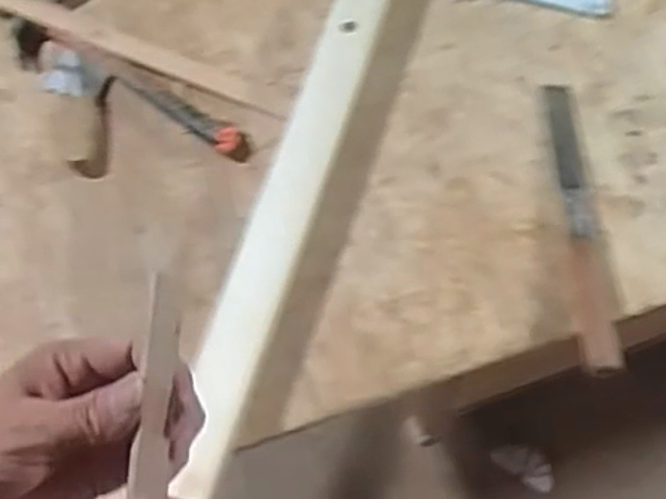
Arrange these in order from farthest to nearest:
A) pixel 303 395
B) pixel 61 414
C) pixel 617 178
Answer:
1. pixel 617 178
2. pixel 303 395
3. pixel 61 414

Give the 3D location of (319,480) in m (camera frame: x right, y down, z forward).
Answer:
(-0.025, 0.433, 1.563)

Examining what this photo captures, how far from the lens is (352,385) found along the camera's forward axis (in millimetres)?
701

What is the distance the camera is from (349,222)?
0.765 meters

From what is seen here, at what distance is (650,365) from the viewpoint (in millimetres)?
1484

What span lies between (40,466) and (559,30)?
69.4 centimetres

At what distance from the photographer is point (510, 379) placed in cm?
144.8

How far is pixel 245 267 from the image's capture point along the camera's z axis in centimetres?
84.8

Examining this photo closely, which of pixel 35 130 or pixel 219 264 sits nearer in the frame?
pixel 219 264

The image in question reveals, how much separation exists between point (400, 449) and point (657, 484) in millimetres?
456

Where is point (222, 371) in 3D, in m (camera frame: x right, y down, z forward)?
(-0.101, 0.112, 0.770)

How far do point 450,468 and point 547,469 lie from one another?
0.560ft

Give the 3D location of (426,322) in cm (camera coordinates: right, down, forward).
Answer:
(8.1, 6.3, 72.5)

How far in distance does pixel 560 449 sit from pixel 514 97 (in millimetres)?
853

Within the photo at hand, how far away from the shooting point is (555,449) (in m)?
1.481

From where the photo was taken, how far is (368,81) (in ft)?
2.760

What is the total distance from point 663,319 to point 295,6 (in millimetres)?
946

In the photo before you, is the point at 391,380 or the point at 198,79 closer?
the point at 391,380

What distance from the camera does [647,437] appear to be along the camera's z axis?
1.470 meters

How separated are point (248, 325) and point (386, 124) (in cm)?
23.9

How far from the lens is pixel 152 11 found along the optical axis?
88.9 cm

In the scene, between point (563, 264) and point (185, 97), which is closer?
point (563, 264)

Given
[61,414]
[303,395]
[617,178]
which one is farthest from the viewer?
[617,178]
